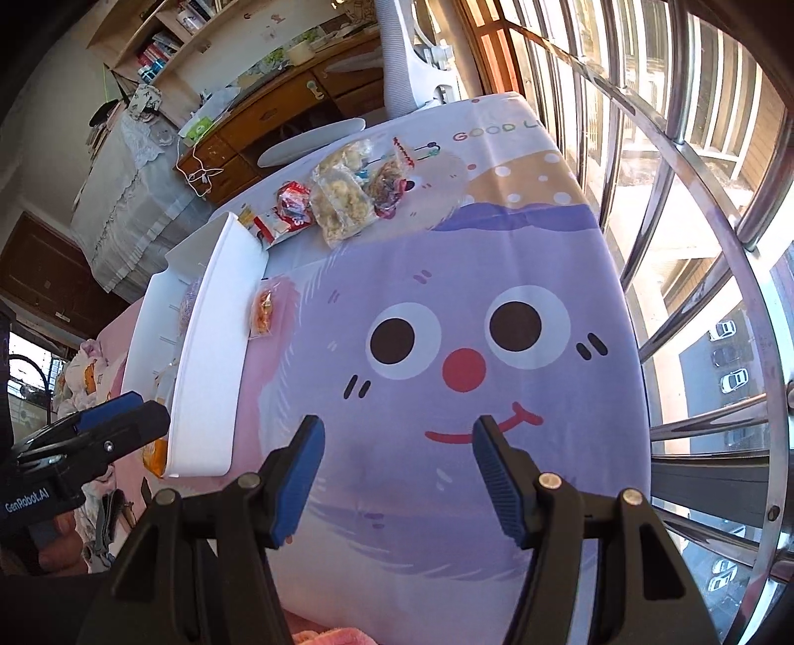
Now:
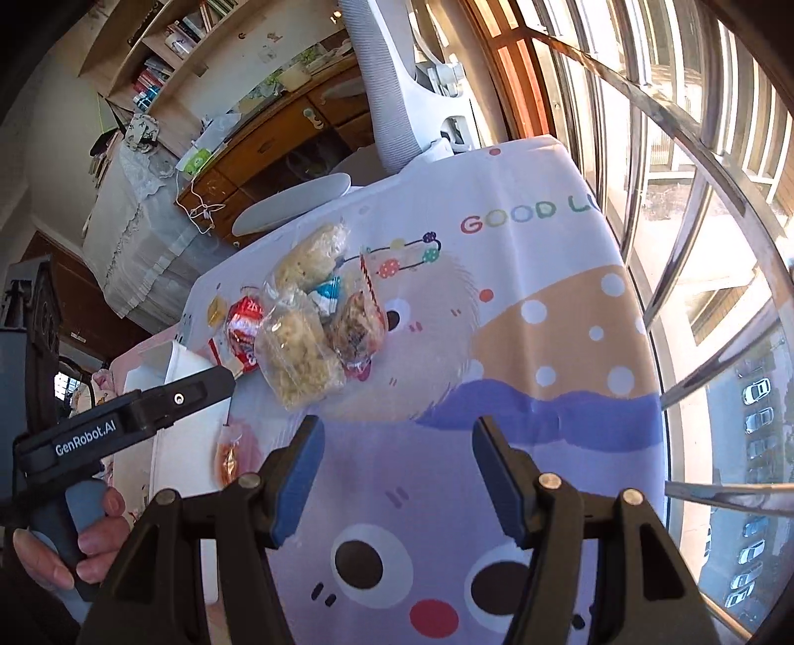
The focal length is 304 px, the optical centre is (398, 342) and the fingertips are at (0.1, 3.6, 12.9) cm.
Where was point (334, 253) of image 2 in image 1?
[364, 154]
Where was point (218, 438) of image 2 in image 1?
[255, 292]
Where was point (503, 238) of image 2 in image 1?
[481, 141]
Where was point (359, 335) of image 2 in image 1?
[392, 180]
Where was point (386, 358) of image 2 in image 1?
[407, 204]
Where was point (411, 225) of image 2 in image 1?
[417, 140]
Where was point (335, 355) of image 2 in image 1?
[371, 202]
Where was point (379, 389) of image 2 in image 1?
[402, 220]
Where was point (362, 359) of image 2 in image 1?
[390, 202]
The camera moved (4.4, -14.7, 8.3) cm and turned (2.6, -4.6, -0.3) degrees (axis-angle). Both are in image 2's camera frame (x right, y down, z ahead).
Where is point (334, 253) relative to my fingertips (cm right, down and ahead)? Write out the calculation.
Same point in image 1: (364, 154)
Lens distortion: too large to triangulate
Estimated depth ≈ 26.1 cm
Right of the camera ≈ -5.7 cm
Down from the camera ≈ -8.0 cm
From the fingertips = (right, down, depth) − fingertips = (-5.7, -8.0, 26.1) − (0.1, 3.6, 12.9) = (-5.8, -11.6, 13.2) cm
If I closed now, would that point be between the fingertips? no
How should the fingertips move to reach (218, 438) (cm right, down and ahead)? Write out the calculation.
Same point in image 1: (255, 292)
Lens distortion: too large to triangulate
Estimated depth ≈ 27.4 cm
Right of the camera ≈ -19.3 cm
Down from the camera ≈ 10.4 cm
From the fingertips = (right, down, depth) − fingertips = (-19.3, 10.4, 27.4) − (0.1, 3.6, 12.9) = (-19.4, 6.8, 14.5) cm
If I closed now, would that point be between the fingertips? no
